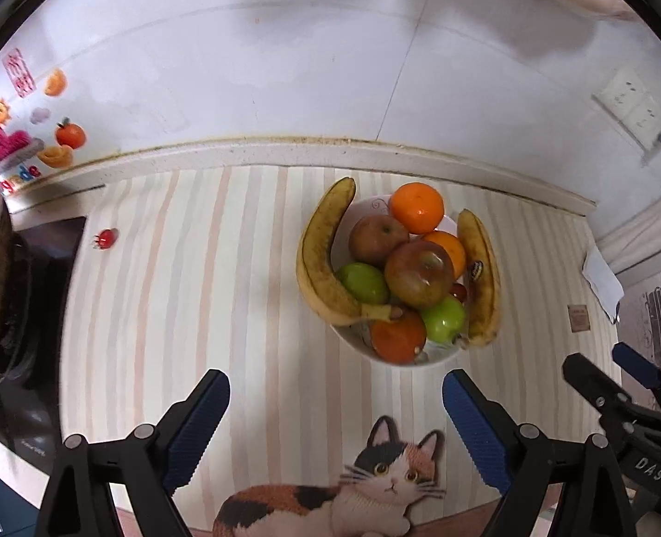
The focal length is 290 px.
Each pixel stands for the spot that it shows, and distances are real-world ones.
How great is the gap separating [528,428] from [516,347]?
332 millimetres

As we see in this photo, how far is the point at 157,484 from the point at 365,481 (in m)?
0.280

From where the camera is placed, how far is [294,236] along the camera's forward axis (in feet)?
1.119

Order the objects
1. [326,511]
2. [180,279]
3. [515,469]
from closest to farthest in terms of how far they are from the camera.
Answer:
[515,469] → [326,511] → [180,279]

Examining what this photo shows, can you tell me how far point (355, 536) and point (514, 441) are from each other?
295mm

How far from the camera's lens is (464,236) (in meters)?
0.316

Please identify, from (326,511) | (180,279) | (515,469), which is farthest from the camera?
(180,279)

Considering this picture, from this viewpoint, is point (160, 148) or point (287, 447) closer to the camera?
point (287, 447)

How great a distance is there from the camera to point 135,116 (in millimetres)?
263

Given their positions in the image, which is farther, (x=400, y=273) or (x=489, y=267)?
(x=489, y=267)

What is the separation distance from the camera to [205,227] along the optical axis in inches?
13.07

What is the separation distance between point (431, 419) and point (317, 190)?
0.319 metres

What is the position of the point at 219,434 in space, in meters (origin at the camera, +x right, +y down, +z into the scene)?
(-0.118, 0.172, 0.246)

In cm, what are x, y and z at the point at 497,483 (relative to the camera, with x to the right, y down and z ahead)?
(4.9, 6.1, 5.4)

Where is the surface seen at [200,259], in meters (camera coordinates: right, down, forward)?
(-0.155, -0.013, 0.315)

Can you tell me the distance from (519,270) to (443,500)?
1.124ft

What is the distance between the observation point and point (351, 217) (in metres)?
0.330

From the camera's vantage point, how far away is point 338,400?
0.904ft

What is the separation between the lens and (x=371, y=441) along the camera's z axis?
0.261m

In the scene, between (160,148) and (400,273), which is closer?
(400,273)

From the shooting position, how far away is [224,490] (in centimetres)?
22.1

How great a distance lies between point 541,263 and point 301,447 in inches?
17.77

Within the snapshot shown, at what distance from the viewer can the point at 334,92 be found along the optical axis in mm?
284
